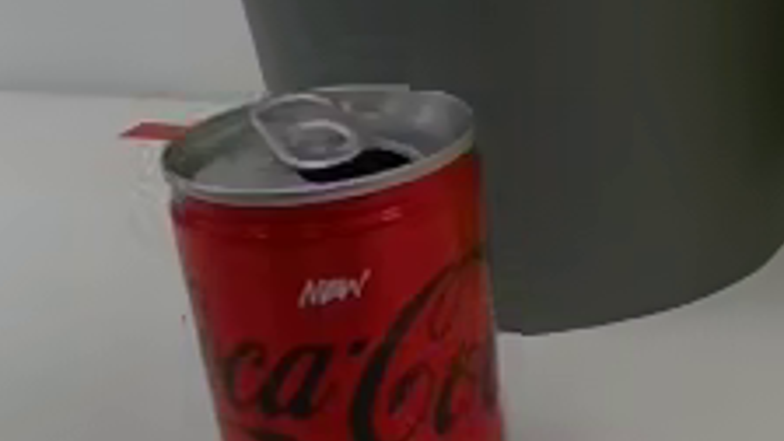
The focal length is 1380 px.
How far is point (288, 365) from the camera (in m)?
0.22
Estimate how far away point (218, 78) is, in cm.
61.9
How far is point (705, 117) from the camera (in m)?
0.37
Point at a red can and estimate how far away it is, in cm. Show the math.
Position in the image: (341, 288)
Edges: (218, 421), (494, 375)
Apparent size = √((494 − 218)² + (421 − 375)²) = 280 px
Physical size ≈ 4.7 cm
Depth = focal length × physical size / apparent size = 1380 × 4.7 / 280 = 23.2 cm
